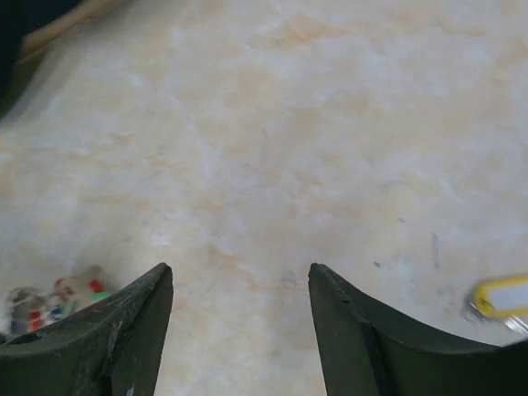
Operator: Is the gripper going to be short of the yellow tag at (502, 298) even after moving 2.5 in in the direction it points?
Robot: nope
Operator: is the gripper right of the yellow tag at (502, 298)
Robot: nope
